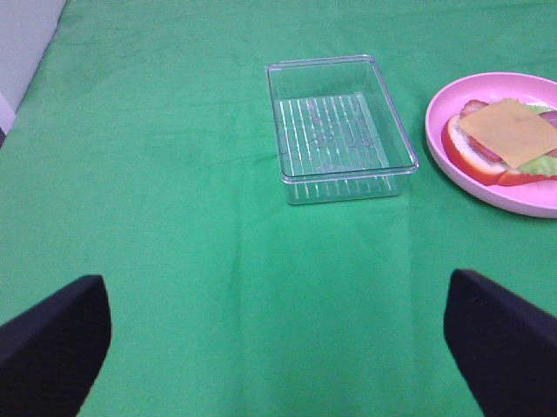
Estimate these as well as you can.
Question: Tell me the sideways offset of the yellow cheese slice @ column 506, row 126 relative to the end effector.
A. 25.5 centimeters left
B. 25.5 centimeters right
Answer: B

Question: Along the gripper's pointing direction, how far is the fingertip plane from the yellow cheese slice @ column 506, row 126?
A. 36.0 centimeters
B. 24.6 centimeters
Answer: A

